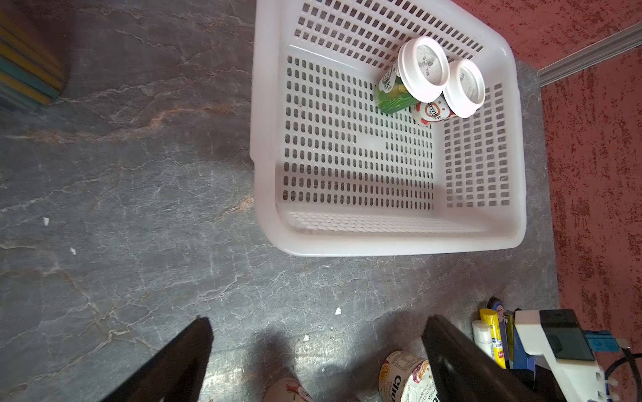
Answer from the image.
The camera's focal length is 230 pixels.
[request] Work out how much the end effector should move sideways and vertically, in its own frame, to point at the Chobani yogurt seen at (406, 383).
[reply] The gripper should go 10.3 cm to the right and 20.9 cm down.
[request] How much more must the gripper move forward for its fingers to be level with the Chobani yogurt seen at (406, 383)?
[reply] Around 8.1 cm to go.
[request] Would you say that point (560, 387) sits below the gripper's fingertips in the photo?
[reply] Yes.
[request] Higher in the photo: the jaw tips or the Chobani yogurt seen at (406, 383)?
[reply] In the photo, the jaw tips appear higher than the Chobani yogurt seen at (406, 383).
